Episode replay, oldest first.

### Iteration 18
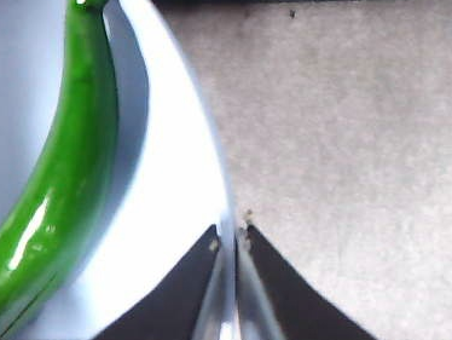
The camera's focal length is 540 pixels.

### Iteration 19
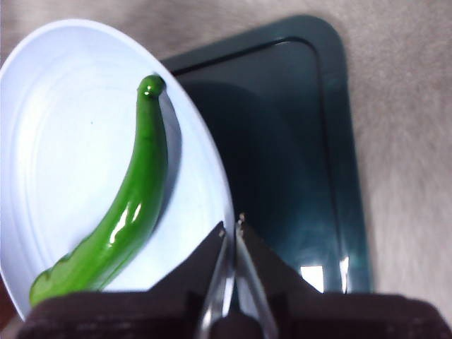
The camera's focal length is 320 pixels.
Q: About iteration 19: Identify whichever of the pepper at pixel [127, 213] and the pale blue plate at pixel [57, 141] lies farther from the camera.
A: The pale blue plate.

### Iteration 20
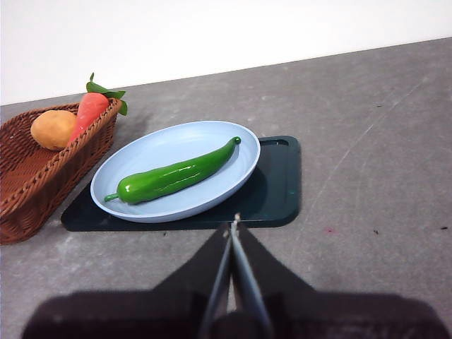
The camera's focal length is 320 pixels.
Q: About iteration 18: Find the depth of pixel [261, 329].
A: Approximately 3.8 in.
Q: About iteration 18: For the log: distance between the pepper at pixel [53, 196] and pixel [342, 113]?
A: Approximately 5.4 in.
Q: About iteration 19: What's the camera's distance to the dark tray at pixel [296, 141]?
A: Approximately 6.8 in.
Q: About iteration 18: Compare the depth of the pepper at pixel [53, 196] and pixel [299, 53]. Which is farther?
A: Pixel [299, 53].
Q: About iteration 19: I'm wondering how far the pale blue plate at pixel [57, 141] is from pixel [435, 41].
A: Approximately 8.6 in.
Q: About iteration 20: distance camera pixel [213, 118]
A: Approximately 21.1 in.
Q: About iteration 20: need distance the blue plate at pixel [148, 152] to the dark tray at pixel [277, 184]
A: Approximately 7.5 in.
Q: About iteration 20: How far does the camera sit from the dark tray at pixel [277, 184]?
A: Approximately 13.5 in.
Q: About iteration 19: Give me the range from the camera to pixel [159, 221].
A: Approximately 6.7 in.
